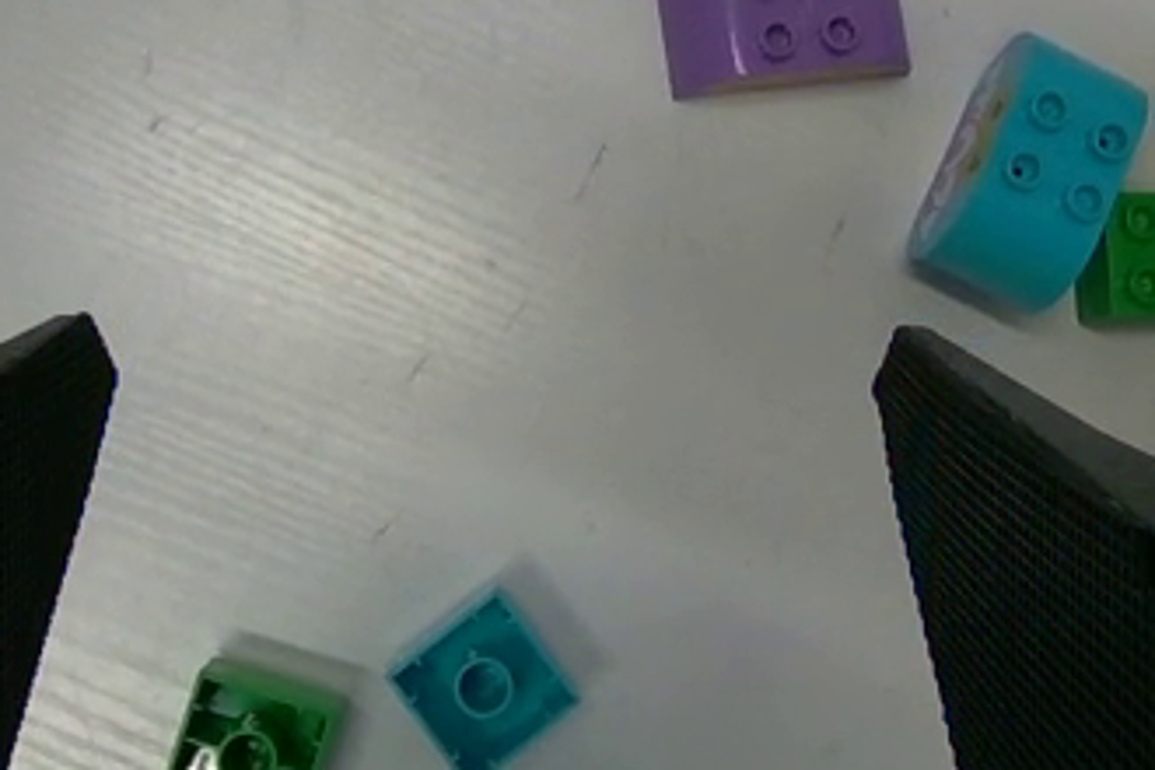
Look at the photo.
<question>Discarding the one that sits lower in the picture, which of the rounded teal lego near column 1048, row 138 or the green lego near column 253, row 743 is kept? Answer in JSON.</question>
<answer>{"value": "the rounded teal lego"}</answer>
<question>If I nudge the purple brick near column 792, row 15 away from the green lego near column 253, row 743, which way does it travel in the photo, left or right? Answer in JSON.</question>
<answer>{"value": "right"}</answer>
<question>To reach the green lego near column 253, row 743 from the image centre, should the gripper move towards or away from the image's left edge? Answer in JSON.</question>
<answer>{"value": "towards"}</answer>
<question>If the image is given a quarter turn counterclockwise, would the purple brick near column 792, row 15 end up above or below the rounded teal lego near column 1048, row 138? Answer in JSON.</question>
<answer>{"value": "below"}</answer>
